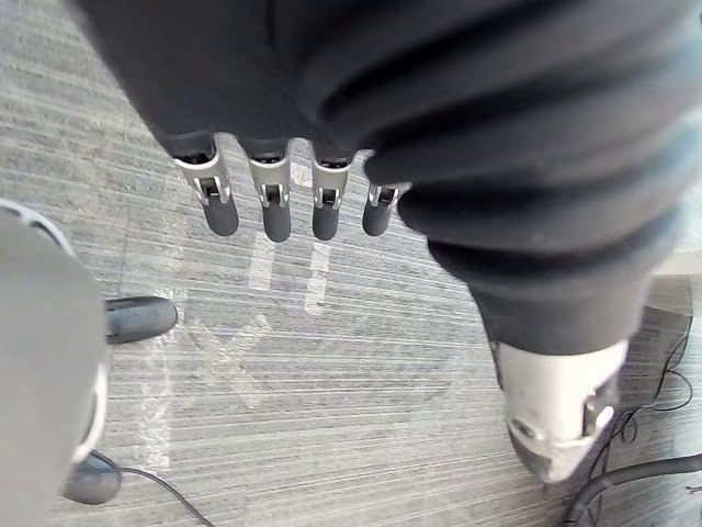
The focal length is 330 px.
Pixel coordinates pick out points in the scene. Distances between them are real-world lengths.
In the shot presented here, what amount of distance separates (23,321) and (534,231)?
0.14 m

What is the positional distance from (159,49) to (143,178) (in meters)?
0.58

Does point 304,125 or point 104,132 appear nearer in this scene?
point 304,125

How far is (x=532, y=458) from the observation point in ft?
0.34

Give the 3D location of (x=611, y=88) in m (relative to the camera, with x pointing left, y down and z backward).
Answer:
(-0.037, -0.028, -0.050)

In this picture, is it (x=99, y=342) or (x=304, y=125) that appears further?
(x=99, y=342)

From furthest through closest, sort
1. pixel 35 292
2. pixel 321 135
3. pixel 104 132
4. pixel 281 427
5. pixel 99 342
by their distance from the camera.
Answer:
pixel 281 427 → pixel 104 132 → pixel 99 342 → pixel 35 292 → pixel 321 135

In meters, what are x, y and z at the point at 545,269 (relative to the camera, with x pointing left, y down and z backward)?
(-0.035, -0.001, -0.062)

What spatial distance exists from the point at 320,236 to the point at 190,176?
9.7 cm

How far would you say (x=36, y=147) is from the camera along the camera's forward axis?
487mm

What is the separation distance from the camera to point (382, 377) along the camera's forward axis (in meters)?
0.77

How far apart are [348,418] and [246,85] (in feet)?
2.45

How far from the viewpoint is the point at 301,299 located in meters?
0.68

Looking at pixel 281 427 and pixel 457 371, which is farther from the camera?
pixel 457 371

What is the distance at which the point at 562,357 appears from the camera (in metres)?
0.08

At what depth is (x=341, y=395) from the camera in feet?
2.36

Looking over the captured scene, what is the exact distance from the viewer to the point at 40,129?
1.604 ft

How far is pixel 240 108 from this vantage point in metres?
0.08

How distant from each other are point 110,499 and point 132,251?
391 mm

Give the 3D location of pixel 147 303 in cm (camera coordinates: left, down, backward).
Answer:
(32.0, 4.5, -49.6)

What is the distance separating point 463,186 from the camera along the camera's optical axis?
0.203 feet

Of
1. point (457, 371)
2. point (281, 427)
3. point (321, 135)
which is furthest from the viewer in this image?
point (457, 371)

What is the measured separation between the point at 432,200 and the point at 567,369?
0.172 ft
